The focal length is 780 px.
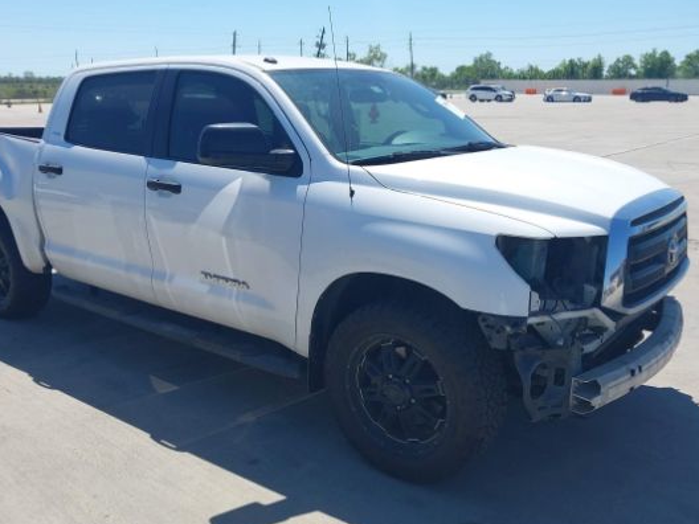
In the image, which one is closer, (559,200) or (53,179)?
(559,200)

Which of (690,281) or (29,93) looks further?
(29,93)

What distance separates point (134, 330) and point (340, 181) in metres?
2.87

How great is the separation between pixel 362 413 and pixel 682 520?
1.51m

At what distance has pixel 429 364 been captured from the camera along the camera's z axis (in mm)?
3627

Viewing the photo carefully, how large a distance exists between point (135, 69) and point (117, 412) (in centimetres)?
218

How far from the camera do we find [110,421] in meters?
4.40

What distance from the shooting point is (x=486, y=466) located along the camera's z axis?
3938mm

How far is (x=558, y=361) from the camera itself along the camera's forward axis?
3.27m

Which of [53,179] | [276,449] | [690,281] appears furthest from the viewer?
[690,281]

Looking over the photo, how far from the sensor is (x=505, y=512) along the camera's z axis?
139 inches

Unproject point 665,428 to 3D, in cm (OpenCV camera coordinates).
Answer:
(175, 92, 436)

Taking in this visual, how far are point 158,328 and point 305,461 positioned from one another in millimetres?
1386

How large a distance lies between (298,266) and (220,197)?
650 millimetres

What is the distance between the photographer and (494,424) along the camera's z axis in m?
3.48

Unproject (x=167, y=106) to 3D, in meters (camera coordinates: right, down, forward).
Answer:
(-1.09, -0.94, 4.69)

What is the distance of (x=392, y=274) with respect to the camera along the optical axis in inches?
139

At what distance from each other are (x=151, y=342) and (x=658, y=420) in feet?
11.4

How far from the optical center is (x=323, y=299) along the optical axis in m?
3.91

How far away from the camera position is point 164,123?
4.66m

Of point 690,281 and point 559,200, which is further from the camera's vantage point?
point 690,281

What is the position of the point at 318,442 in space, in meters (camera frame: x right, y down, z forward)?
(-0.17, 0.98, 4.19)

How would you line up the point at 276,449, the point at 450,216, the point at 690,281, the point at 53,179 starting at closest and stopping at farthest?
the point at 450,216, the point at 276,449, the point at 53,179, the point at 690,281
